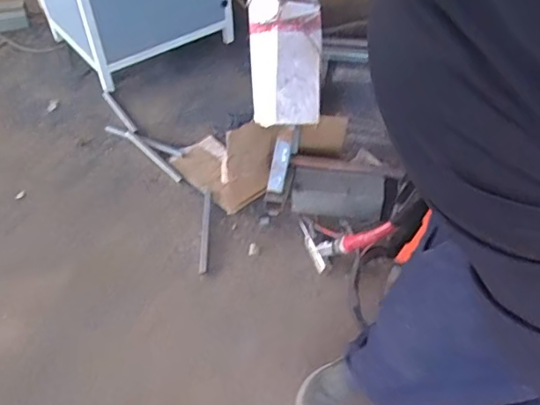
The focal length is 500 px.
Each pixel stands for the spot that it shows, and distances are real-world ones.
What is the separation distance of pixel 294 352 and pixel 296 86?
879 millimetres

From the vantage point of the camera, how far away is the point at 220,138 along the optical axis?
7.452 ft

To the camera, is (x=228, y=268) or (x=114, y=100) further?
(x=114, y=100)

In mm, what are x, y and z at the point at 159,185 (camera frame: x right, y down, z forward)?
(-454, -71, 2039)

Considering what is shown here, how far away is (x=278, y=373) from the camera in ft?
4.931

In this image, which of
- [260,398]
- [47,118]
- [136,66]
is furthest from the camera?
[136,66]

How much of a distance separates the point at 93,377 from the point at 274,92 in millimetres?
1087

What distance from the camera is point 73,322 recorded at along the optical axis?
65.87 inches

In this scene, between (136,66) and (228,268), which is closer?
(228,268)

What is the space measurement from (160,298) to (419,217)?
0.870 m

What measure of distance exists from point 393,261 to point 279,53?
2.559 feet

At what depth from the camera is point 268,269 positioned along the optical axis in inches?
68.14

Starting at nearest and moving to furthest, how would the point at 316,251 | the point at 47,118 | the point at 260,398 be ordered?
the point at 260,398
the point at 316,251
the point at 47,118

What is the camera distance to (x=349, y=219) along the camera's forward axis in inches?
72.73

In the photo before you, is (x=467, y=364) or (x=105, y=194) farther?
(x=105, y=194)

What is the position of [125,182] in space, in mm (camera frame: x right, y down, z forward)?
(-596, -82, 2035)

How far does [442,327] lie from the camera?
634mm

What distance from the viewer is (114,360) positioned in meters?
1.501

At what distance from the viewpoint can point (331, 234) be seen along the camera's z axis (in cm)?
167.6

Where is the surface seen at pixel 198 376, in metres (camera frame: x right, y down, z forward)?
(-0.215, 0.523, 1.493)

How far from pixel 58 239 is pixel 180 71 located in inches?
50.67

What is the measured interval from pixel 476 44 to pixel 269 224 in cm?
168.1

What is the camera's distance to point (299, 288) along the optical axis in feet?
5.484
